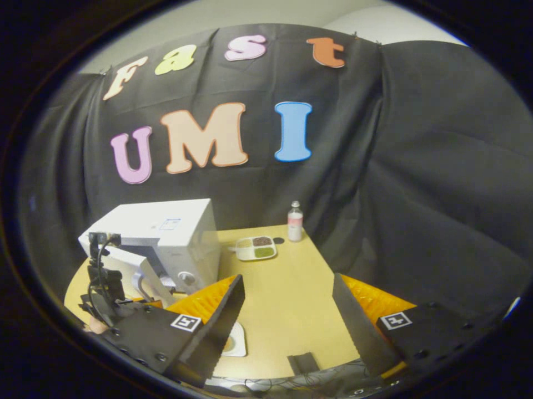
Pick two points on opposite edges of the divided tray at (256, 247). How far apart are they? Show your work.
Real span ≈ 17.9 cm
Edge pixels: (233, 250), (276, 246)
Span in pixels = √((276 − 233)² + (250 − 246)²) = 43 px
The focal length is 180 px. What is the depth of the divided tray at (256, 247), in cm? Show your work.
Distance = focal length × real span ÷ span in pixels = 180 × 17.9 ÷ 43 = 74.9 cm
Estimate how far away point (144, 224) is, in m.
0.39
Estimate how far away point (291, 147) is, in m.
0.75
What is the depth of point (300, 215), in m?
0.73
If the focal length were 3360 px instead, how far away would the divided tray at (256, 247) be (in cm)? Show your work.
Distance = focal length × real span ÷ span in pixels = 3360 × 17.9 ÷ 43 = 1398.7 cm
